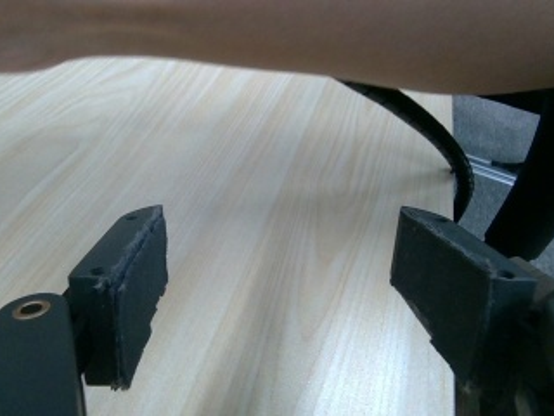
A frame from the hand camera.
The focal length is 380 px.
depth of point x=426, y=363
177 millimetres

how far is point x=210, y=167 from point x=430, y=378 in real life
161 millimetres

Which is farther away in this picture, point x=135, y=269 or point x=210, y=167?
point x=210, y=167

What's the camera's distance to point x=399, y=149?
275 millimetres

Distance of point x=399, y=149 relative to point x=135, y=269?
236 millimetres

Verify: point x=430, y=378 has smaller depth from the camera than point x=489, y=165. Return a boolean.
true

What is the Euclidean distance between point x=426, y=363 and point x=383, y=188?
109 millimetres

